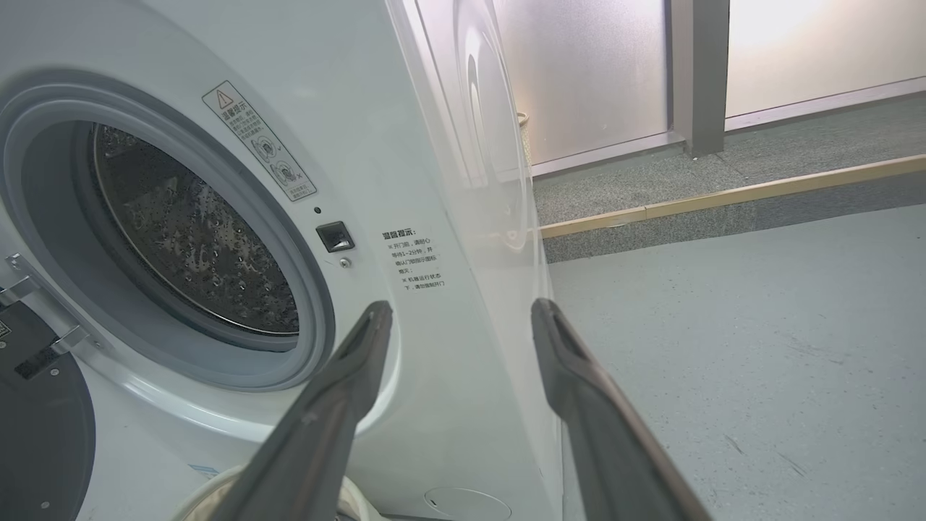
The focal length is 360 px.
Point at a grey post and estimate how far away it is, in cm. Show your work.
Location: (694, 73)
Endpoints: (672, 79), (726, 79)
Apparent span = 726 - 672 = 54 px
True span: about 13.6 cm
Depth = focal length * true span / apparent span = 360 * 13.6 / 54 = 90.7 cm
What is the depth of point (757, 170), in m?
0.860
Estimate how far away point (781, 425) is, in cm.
49.8
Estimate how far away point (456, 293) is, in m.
0.253
